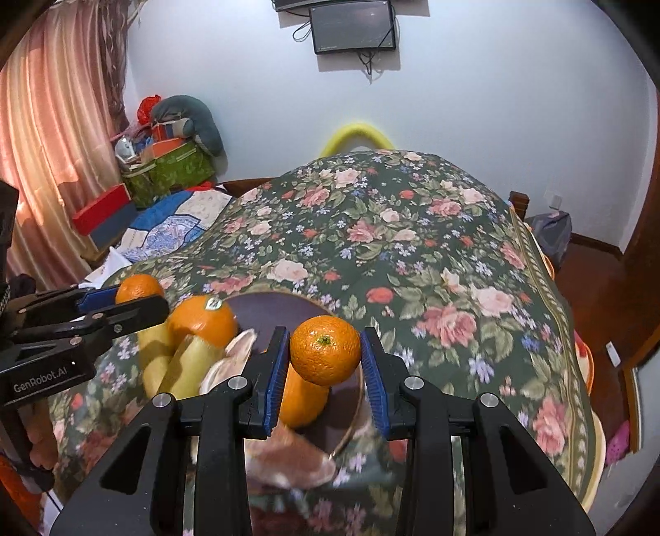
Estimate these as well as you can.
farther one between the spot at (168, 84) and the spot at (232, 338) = The spot at (168, 84).
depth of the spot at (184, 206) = 876 mm.
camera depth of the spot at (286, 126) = 1276 mm.
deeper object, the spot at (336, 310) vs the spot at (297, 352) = The spot at (336, 310).
